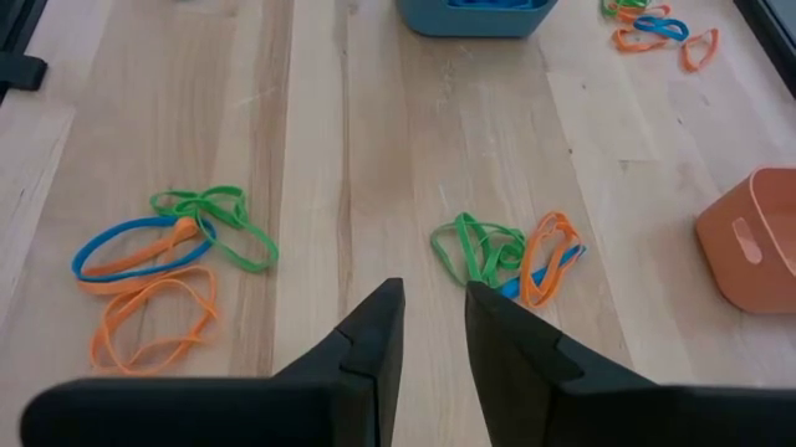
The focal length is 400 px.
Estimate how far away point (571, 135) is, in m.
0.351
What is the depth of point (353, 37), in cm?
35.2
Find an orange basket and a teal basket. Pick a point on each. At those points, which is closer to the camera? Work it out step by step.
Orange basket: pixel (748, 222), depth ≈ 27.9 cm
Teal basket: pixel (449, 25), depth ≈ 35.6 cm
Compare the depths: 27.9 < 35.6
Closer: orange basket
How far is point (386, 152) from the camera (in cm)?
30.6
